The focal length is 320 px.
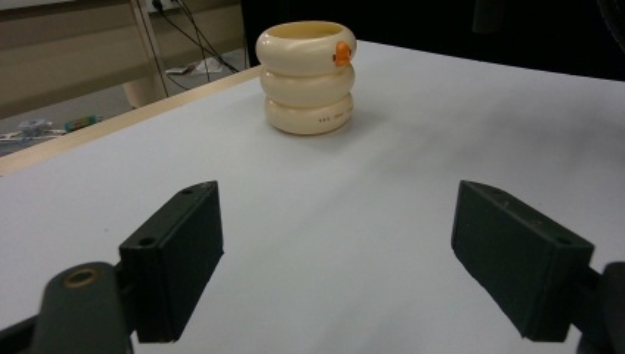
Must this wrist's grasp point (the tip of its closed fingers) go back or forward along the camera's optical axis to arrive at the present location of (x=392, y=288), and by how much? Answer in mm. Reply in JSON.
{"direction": "forward", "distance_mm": 84}

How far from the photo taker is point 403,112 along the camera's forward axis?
1.277 ft

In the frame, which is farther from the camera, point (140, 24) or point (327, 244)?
point (140, 24)

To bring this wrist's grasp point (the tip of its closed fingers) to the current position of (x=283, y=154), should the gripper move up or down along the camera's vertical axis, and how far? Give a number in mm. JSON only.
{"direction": "up", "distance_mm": 29}

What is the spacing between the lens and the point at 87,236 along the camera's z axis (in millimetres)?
237

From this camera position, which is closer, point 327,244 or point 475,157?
point 327,244

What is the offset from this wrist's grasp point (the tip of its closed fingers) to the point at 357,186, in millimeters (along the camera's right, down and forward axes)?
(30, 2, 165)

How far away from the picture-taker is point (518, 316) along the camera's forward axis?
0.253 ft

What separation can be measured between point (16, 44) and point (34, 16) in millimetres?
115

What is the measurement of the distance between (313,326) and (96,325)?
15.0 cm

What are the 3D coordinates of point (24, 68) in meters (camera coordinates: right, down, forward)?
(-1.035, -0.389, 1.144)

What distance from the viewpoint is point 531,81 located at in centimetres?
45.8

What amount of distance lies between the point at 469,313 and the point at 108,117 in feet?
7.196

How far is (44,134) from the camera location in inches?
66.54

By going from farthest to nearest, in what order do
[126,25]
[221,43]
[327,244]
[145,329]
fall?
[221,43] → [126,25] → [327,244] → [145,329]

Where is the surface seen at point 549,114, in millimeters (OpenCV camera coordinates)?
(284, -74, 378)

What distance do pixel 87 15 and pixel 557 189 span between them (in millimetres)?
1523

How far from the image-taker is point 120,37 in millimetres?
1289

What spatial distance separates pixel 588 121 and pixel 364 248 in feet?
1.089

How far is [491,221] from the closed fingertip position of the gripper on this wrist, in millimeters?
47

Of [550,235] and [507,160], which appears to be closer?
[550,235]

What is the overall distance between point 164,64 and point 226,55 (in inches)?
12.29

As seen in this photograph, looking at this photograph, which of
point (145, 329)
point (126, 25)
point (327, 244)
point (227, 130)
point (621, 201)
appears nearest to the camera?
point (145, 329)

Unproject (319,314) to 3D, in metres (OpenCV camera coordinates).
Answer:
(0.005, 0.080, 0.183)

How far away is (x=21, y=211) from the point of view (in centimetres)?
26.2

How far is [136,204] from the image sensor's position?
26.5 cm

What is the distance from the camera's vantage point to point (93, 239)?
0.235 metres
